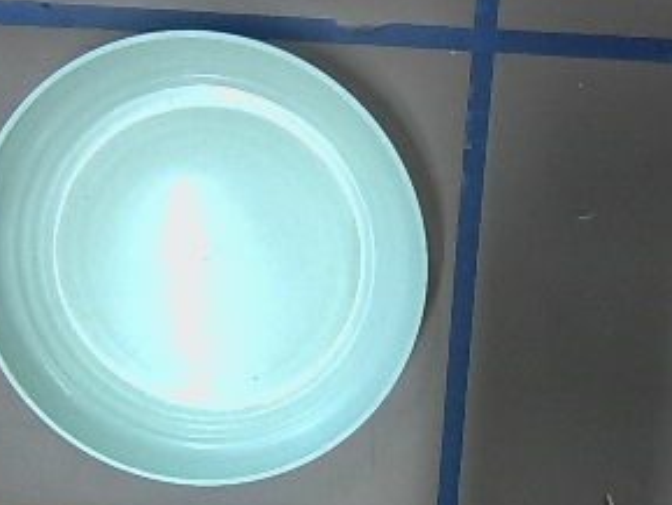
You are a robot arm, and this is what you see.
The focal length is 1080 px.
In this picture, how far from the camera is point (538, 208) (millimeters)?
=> 487 millimeters
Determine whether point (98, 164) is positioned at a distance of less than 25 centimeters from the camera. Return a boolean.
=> False
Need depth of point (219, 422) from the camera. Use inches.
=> 19.8 inches
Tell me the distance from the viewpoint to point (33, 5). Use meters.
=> 0.491 meters
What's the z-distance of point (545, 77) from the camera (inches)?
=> 18.9 inches
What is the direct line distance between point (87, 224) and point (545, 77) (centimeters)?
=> 21.6 centimeters
